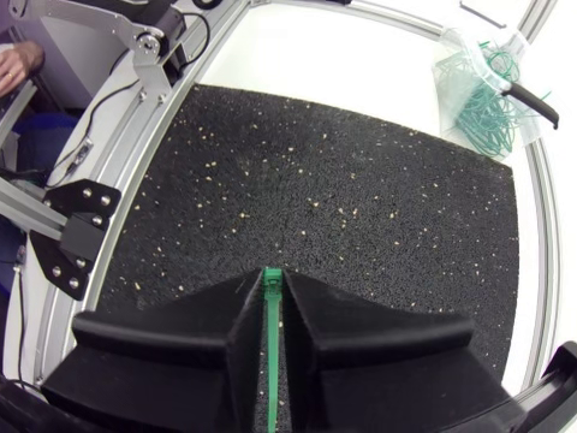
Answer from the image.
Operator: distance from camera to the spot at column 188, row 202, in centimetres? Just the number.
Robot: 33.5
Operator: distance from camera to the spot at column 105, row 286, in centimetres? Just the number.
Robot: 29.3
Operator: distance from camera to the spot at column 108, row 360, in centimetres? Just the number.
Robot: 3.5
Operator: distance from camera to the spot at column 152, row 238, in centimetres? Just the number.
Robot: 31.7
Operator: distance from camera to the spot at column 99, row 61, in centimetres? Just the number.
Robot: 106.3
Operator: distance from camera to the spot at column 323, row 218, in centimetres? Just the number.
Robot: 33.3
